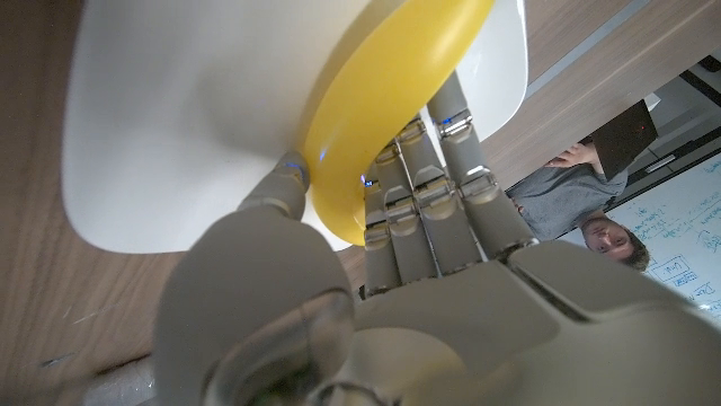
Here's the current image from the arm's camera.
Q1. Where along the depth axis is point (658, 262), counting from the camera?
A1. Roughly 137 cm from the viewpoint.

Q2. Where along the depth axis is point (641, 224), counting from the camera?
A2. Roughly 146 cm from the viewpoint.

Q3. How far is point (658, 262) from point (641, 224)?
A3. approx 20 cm

